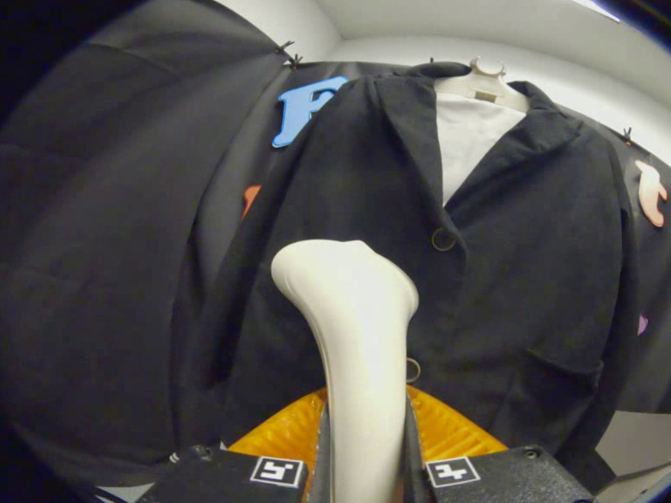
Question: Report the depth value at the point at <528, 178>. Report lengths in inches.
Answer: 8.1 inches

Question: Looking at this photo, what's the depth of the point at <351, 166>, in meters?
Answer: 0.256 meters

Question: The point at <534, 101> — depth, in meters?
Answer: 0.234 meters

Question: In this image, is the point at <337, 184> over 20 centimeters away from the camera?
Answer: Yep

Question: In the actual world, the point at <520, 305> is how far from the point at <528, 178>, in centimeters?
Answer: 13.8 centimeters

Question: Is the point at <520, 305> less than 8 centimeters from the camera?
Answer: Nope

